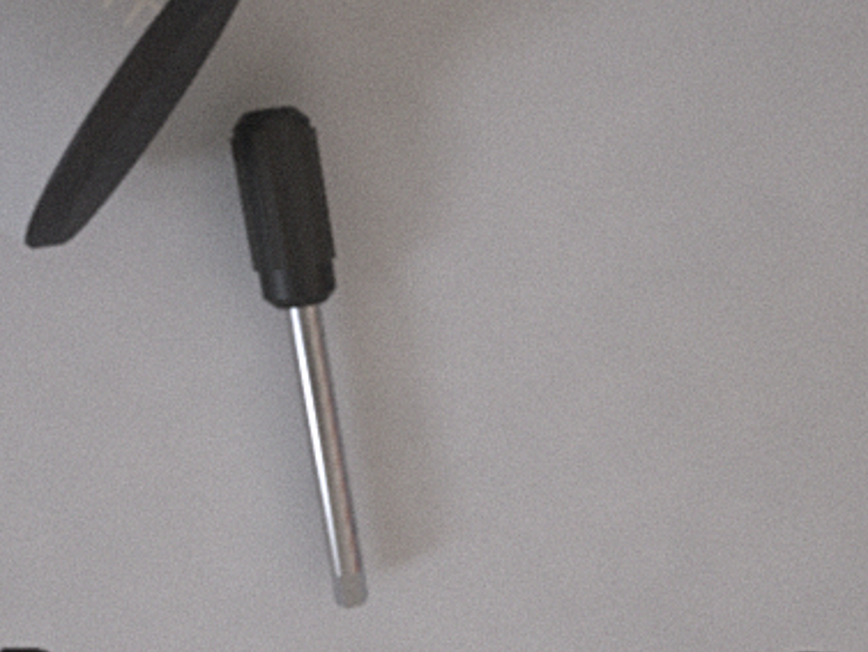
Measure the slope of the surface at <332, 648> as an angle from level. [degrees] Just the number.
0
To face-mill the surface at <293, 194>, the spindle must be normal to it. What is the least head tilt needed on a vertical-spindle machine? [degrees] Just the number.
6
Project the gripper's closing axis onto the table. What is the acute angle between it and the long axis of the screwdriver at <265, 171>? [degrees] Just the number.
82
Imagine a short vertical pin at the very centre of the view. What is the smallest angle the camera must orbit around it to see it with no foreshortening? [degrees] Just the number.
74
